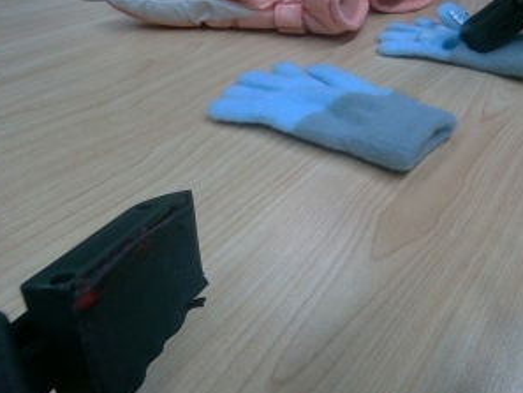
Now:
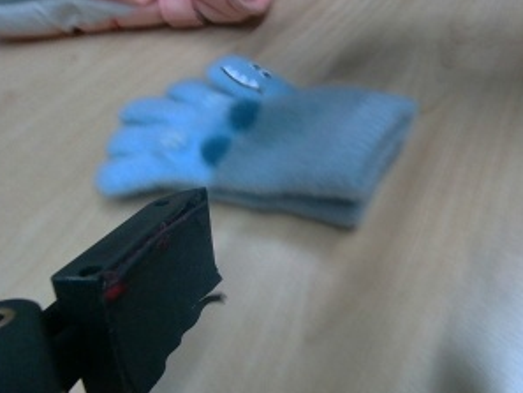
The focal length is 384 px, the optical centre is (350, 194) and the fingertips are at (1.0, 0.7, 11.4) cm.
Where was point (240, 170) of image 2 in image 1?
[316, 127]
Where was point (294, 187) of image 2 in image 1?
[353, 150]
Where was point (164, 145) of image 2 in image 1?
[264, 100]
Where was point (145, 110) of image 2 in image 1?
[253, 77]
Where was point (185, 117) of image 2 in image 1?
[285, 85]
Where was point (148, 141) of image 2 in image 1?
[252, 95]
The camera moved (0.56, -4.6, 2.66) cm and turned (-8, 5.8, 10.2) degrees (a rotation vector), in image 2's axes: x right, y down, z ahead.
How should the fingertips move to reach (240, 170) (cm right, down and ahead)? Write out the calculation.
Same point in image 1: (316, 127)
Lens distortion: small
With the camera's turn undone = (316, 127) rotated by (8, -5.8, -10.2) degrees = (258, 80)
Parallax in y = 80 - 170 = -90 px
Pixels from centre = 80 - 194 = -114 px
Depth = (focal length · move down - pixels from centre · move ahead) / parallax = (384 · (-4.6) - (-114) · 2.66) / (-90) = (-1766.4 - (-303.24)) / (-90) = -1463.16 / (-90) = 16.3 cm
Right of the camera = (x - centre x) · depth / focal length = (240 - 350) · 16.3 / 384 = -4.7 cm
Down from the camera = (y - centre y) · depth / focal length = (170 - 194) · 16.3 / 384 = -1.0 cm
From the fingertips = (right, down, depth) - fingertips = (-4.7, -1.0, 16.3) - (1.0, 0.7, 11.4) = (-5.7, -1.7, 4.9) cm
Would the fingertips close on that exact spot? no
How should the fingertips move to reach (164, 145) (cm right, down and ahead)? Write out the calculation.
Same point in image 1: (264, 100)
Lens distortion: small
With the camera's turn undone = (264, 100) rotated by (8, -5.8, -10.2) degrees = (196, 59)
Parallax in y = 59 - 145 = -86 px
Pixels from centre = 59 - 194 = -135 px
Depth = (focal length · move down - pixels from centre · move ahead) / parallax = (384 · (-4.6) - (-135) · 2.66) / (-86) = (-1766.4 - (-359.1)) / (-86) = -1407.3 / (-86) = 16.4 cm
Right of the camera = (x - centre x) · depth / focal length = (164 - 350) · 16.4 / 384 = -7.9 cm
Down from the camera = (y - centre y) · depth / focal length = (145 - 194) · 16.4 / 384 = -2.1 cm
From the fingertips = (right, down, depth) - fingertips = (-7.9, -2.1, 16.4) - (1.0, 0.7, 11.4) = (-8.9, -2.8, 5.0) cm
Would the fingertips close on that exact spot? no
